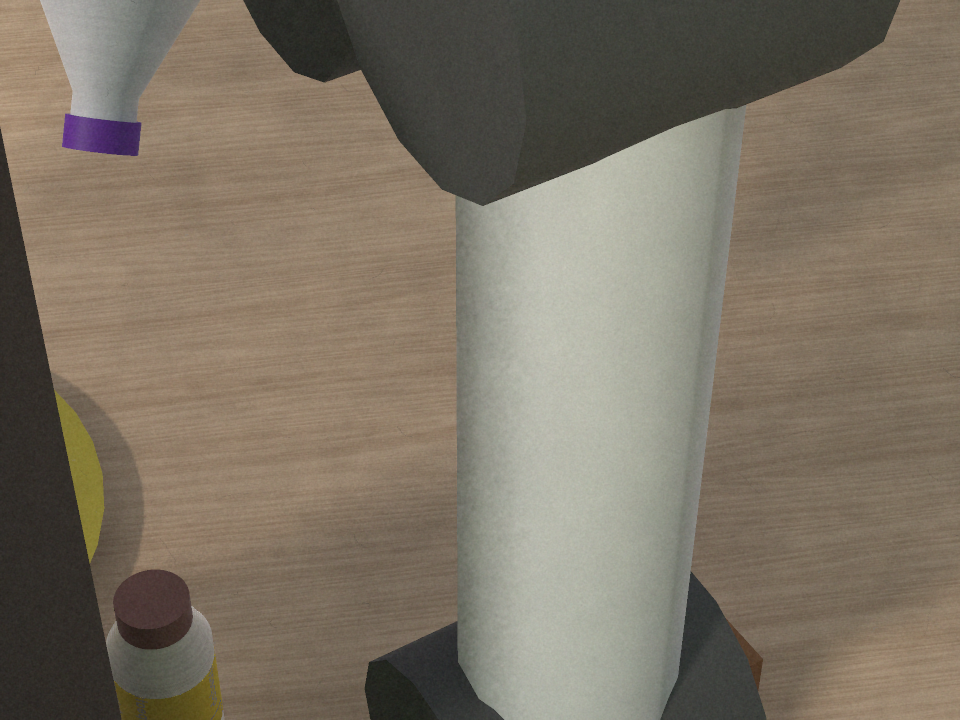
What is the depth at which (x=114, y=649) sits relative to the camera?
84.1 centimetres

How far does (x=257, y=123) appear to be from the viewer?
3.900ft

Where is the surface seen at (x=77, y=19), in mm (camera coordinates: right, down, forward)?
(-154, -130, 808)

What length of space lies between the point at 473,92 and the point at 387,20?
41mm

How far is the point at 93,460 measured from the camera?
38.70 inches

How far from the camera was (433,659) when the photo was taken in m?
0.71

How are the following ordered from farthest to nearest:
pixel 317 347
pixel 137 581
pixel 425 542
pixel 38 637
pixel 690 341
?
pixel 317 347, pixel 425 542, pixel 137 581, pixel 38 637, pixel 690 341

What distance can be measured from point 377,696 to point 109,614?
0.784 feet

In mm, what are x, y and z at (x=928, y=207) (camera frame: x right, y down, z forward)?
(241, -82, 1137)

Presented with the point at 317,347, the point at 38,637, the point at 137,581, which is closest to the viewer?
the point at 38,637

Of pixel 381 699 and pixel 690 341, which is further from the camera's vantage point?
pixel 381 699

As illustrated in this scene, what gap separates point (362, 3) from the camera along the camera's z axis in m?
0.52

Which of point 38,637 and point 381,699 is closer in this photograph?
point 38,637

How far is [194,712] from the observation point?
857 millimetres

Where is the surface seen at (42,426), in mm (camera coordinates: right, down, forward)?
(-133, 20, 642)

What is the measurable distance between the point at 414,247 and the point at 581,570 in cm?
51.3

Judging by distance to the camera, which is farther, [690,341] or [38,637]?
[38,637]

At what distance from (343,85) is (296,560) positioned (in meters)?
0.35

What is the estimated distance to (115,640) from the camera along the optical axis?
84.1 centimetres

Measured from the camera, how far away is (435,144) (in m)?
0.51

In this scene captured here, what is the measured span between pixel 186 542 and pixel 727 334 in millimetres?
293

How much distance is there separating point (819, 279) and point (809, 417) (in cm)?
10.0

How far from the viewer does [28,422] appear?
0.63 m
